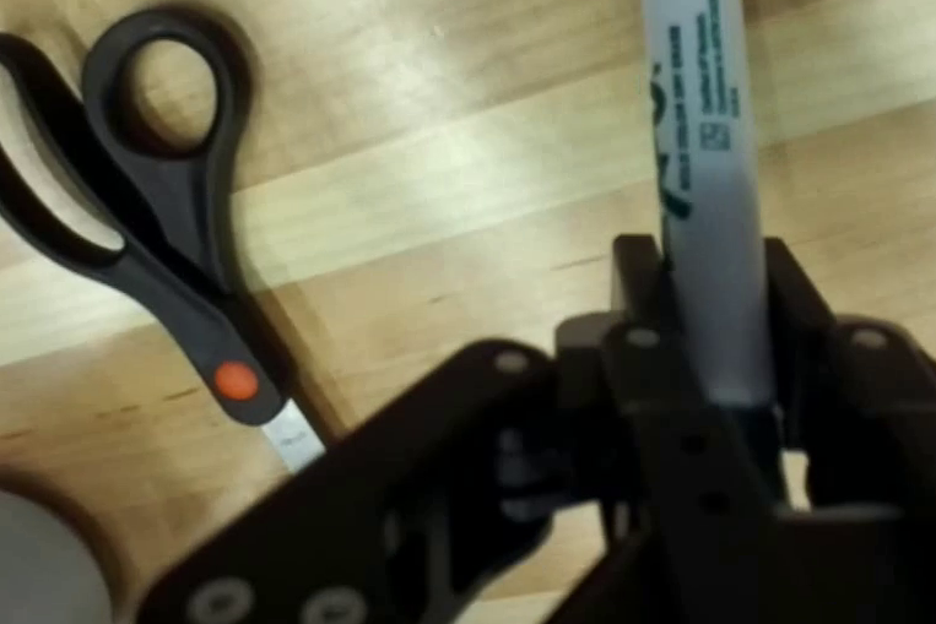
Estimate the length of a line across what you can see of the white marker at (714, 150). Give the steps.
True span: about 1.7 cm
Edges: (656, 156), (753, 147)
Span in the image = sqrt((753 - 656)^2 + (156 - 147)^2) = 97 px
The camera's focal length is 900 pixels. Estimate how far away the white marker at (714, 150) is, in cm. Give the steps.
Depth = focal length * true span / span in the image = 900 * 1.7 / 97 = 15.8 cm
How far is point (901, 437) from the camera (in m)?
0.098
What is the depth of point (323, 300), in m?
0.229
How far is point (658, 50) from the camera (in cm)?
16.0
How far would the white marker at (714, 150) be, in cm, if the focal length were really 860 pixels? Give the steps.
Depth = focal length * true span / span in the image = 860 * 1.7 / 97 = 15.1 cm
